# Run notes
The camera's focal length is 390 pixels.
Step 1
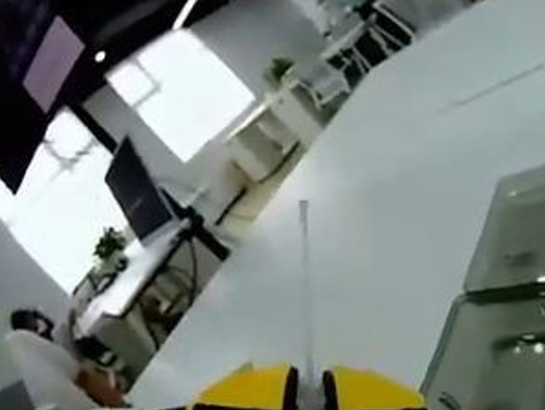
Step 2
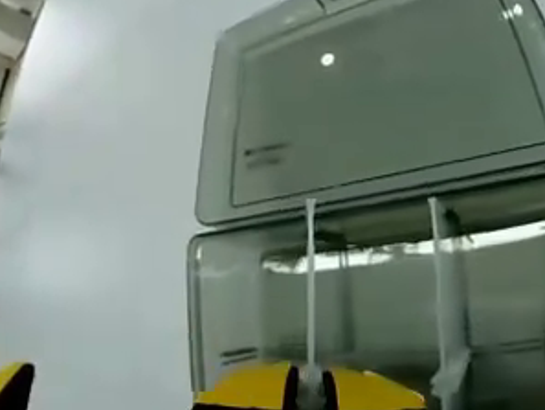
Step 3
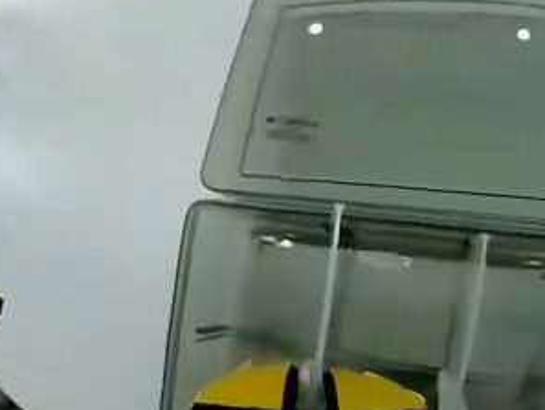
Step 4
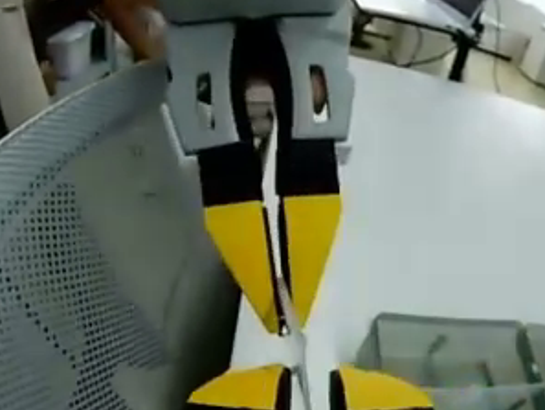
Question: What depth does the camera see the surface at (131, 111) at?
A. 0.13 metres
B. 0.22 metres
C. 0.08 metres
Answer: B

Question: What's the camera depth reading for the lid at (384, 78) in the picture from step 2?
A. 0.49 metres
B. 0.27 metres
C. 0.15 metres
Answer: C

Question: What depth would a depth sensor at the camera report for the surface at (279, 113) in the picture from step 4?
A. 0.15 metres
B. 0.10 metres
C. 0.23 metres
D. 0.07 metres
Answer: A

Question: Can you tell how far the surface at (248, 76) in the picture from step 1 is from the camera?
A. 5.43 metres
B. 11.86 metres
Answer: A

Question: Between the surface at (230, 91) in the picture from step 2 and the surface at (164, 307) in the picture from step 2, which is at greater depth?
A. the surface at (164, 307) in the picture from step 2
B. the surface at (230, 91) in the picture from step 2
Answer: A

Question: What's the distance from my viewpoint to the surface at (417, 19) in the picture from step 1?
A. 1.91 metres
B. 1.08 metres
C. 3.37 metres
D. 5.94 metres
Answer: A

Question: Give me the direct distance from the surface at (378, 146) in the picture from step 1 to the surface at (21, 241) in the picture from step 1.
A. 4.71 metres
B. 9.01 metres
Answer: A

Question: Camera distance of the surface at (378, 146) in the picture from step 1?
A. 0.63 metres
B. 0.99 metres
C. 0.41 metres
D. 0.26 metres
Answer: A

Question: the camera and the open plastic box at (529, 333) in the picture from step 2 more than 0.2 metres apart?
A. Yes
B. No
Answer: B

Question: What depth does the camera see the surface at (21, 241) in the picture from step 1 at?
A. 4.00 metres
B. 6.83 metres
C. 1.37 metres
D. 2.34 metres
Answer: A

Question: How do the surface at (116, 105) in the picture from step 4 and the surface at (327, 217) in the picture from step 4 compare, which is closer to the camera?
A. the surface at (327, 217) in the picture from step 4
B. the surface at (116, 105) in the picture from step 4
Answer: A

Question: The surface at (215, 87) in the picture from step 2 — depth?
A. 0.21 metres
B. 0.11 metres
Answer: A

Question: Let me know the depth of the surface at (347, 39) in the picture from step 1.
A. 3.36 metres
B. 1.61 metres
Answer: A

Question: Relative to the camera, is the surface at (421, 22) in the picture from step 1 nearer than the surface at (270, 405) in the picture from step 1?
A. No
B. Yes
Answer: A

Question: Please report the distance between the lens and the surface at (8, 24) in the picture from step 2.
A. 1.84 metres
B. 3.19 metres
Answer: B

